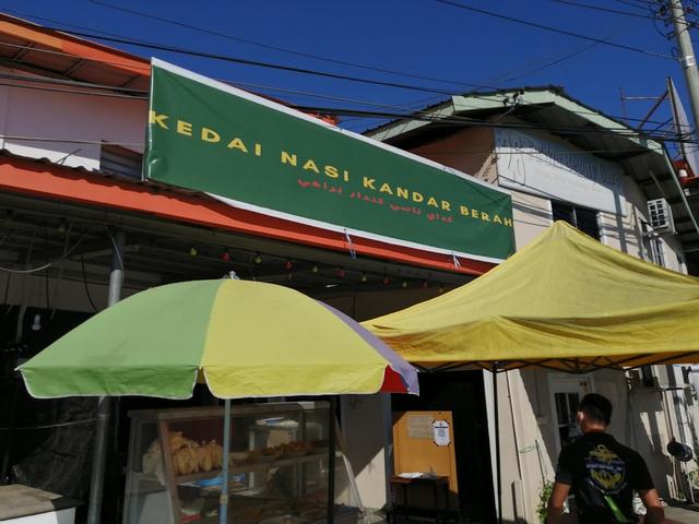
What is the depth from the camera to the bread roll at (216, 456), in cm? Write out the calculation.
Opposite edges: (213, 440), (219, 468)
Actual span across the view ~ 21.7 cm
Apparent span = sqrt((219 - 213)**2 + (468 - 440)**2) = 29 px
Focal length ~ 560 px
Distance = focal length * actual span / apparent span = 560 * 21.7 / 29 = 419.0 cm
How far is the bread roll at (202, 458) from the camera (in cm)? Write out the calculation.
Opposite edges: (201, 446), (205, 471)
Actual span across the view ~ 18.9 cm
Apparent span = sqrt((205 - 201)**2 + (471 - 446)**2) = 25 px
Distance = focal length * actual span / apparent span = 560 * 18.9 / 25 = 423.4 cm
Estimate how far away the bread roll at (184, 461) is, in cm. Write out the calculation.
Opposite edges: (185, 448), (185, 474)
Actual span across the view ~ 19.3 cm
Apparent span = 474 - 448 = 26 px
Distance = focal length * actual span / apparent span = 560 * 19.3 / 26 = 415.7 cm
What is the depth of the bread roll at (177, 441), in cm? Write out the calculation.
Opposite edges: (173, 431), (173, 452)
Actual span across the view ~ 15.7 cm
Apparent span = 452 - 431 = 21 px
Distance = focal length * actual span / apparent span = 560 * 15.7 / 21 = 418.7 cm
